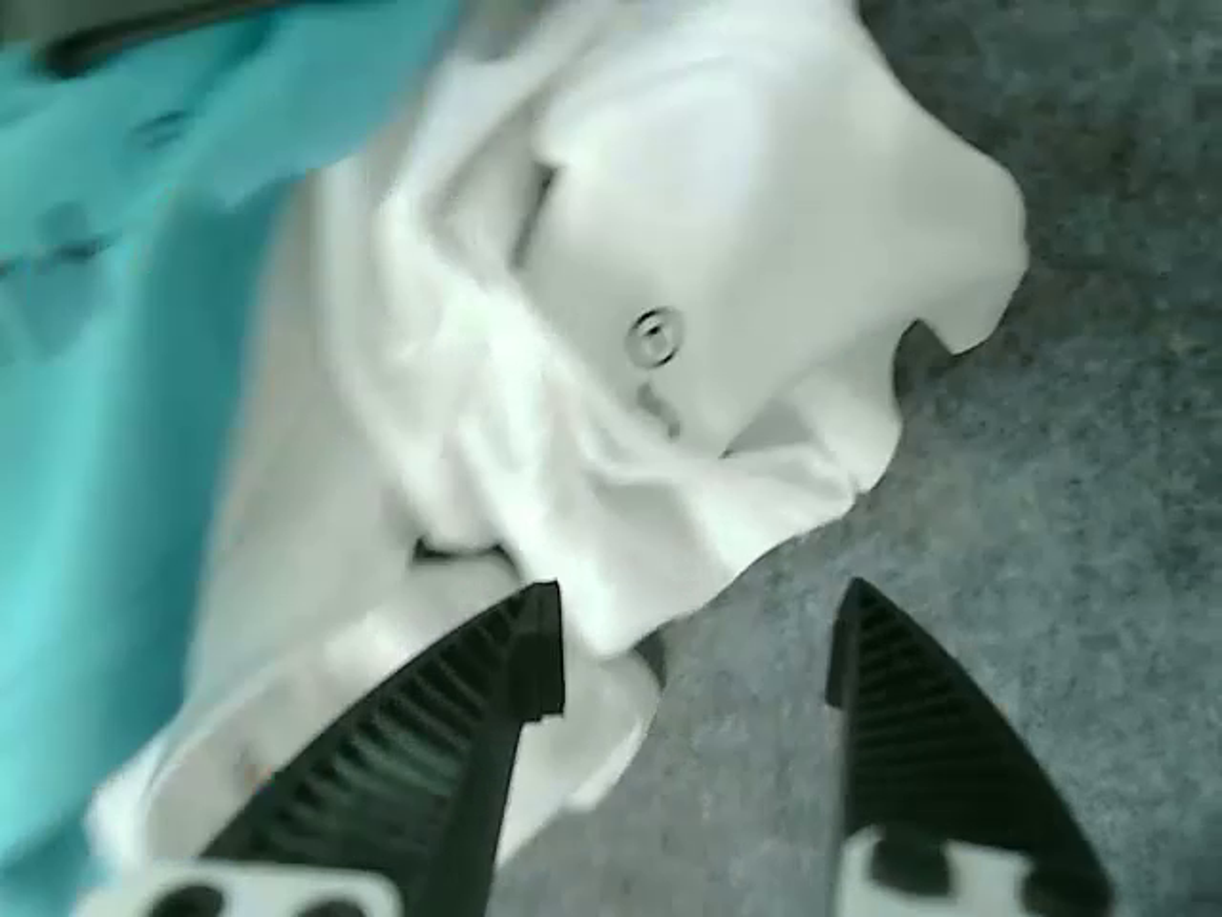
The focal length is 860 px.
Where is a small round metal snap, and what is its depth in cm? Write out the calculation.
Position in the image: (653, 339)
Edges: (654, 310), (654, 367)
Size in pixels = 367 - 310 = 57 px
Actual size ~ 1.1 cm
Distance = focal length * actual size / size in pixels = 860 * 1.1 / 57 = 16.6 cm
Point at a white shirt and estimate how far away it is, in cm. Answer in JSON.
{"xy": [766, 211], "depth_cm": 14.3}
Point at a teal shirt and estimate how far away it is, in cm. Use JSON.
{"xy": [134, 285], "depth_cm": 11.0}
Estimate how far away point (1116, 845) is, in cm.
19.4
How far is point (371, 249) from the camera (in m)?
0.139
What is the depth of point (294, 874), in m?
0.077
